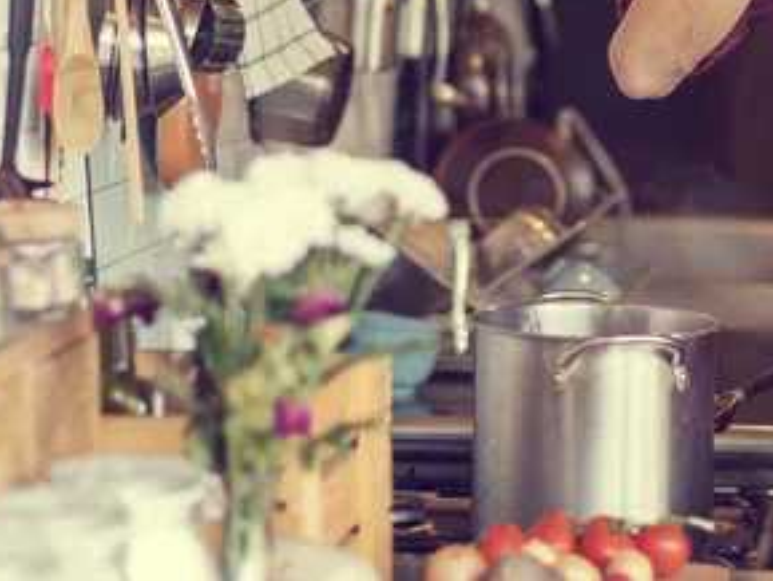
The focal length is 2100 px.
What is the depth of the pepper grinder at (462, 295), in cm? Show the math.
Opposite edges: (461, 219), (459, 355)
True span ≈ 21.1 cm
Span in the image = √((461 − 459)² + (355 − 219)²) = 136 px
Depth = focal length × true span ÷ span in the image = 2100 × 21.1 ÷ 136 = 325.8 cm
